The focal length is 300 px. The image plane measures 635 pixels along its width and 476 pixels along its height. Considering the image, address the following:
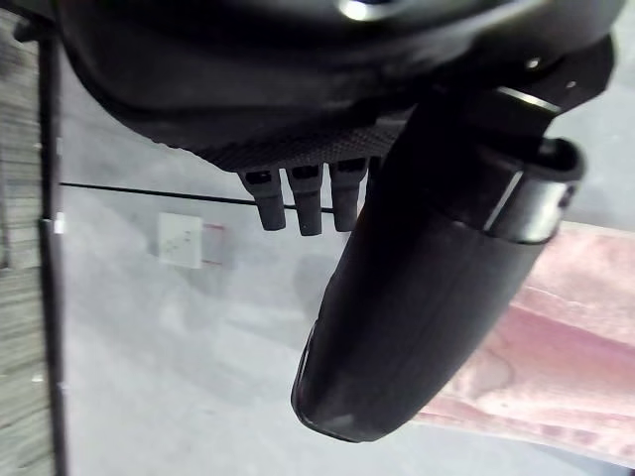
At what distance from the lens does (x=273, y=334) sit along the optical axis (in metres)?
0.390

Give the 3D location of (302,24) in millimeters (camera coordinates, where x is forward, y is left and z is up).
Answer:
(39, 4, 29)

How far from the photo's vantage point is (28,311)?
52.9 centimetres

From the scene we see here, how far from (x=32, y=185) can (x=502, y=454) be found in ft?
2.559

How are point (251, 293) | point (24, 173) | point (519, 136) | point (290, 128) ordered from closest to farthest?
point (519, 136) < point (290, 128) < point (251, 293) < point (24, 173)

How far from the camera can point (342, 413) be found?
0.211 feet

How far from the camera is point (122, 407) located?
0.541 meters

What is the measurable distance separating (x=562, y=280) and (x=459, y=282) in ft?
0.854

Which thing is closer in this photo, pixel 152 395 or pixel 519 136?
pixel 519 136

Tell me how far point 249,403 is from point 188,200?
296 mm

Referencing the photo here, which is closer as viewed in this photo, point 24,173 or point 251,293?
point 251,293

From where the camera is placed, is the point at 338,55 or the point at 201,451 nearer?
the point at 338,55

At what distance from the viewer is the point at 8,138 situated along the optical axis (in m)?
0.469

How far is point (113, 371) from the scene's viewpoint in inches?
21.22

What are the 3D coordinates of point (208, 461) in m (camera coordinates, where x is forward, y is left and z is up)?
(0.467, 0.192, -0.326)

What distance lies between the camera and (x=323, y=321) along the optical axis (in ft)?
0.198

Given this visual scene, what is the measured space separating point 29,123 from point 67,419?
22.83 inches

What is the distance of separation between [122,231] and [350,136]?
0.544 meters

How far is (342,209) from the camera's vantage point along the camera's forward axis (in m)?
0.162

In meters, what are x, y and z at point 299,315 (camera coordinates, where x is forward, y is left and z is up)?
(0.370, 0.041, -0.080)

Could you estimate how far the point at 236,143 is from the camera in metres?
0.066

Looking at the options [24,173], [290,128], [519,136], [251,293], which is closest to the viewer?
[519,136]

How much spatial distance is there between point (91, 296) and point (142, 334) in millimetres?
136
